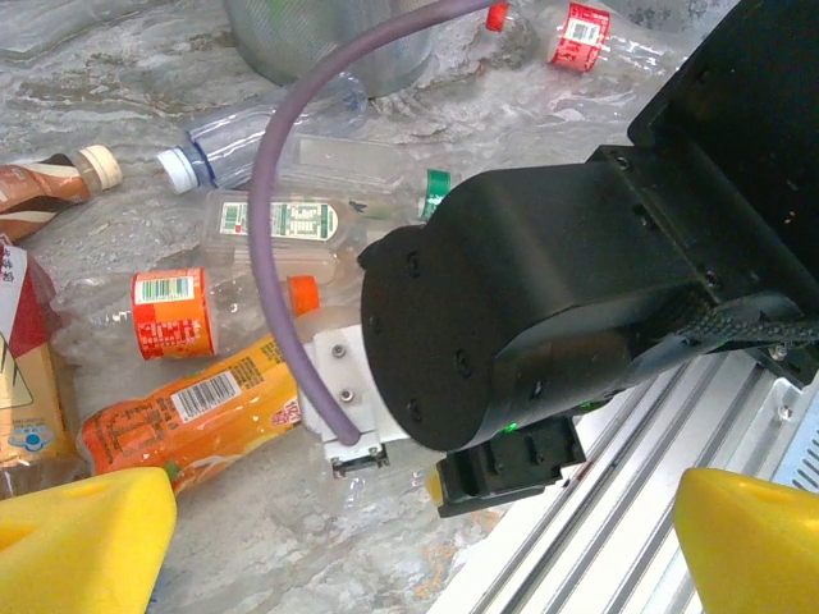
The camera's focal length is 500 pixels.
Viewing the camera frame correctly, on which side of the gripper is the white cap @ (177, 166), left or right? Answer: left
Which sideways direction, right or left, would bring the gripper nearer to the white cap @ (177, 166) as the camera sees it? Answer: left
